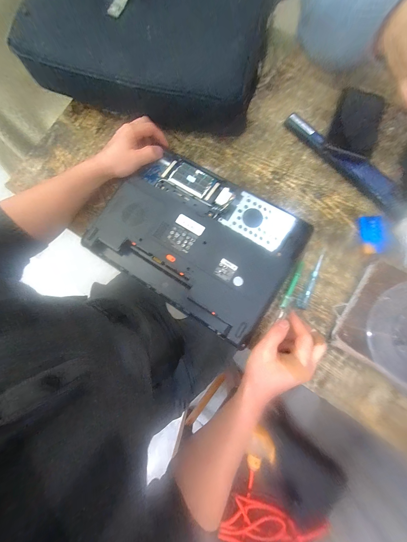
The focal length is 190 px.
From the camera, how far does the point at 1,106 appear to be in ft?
1.65

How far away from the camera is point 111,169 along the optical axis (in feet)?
1.08

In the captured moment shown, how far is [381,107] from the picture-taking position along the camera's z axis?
373 mm

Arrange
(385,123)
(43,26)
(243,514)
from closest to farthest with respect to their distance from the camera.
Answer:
(43,26)
(385,123)
(243,514)

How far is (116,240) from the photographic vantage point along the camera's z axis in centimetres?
33.0

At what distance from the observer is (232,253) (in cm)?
31.8

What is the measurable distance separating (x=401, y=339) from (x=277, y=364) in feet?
0.67

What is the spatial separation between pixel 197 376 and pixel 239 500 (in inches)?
14.16

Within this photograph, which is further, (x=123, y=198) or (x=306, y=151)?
(x=306, y=151)

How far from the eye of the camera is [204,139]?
39.1 cm

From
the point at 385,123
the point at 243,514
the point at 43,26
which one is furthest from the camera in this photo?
the point at 243,514

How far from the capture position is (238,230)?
32.9cm

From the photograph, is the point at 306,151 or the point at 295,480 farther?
the point at 295,480

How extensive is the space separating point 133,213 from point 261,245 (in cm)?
22.2

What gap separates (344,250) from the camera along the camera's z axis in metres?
0.34

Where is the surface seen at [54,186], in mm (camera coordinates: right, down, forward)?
(-254, -143, 327)

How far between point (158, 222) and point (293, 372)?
0.30 meters

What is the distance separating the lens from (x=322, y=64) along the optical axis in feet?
1.28

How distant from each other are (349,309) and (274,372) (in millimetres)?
164

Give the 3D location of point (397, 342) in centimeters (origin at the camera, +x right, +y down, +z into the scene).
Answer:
(29.3, 10.9, 29.1)

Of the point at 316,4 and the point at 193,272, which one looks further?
the point at 316,4

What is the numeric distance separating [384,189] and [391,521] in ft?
4.08

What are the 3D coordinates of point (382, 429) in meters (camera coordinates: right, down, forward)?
(0.721, 0.638, 0.774)
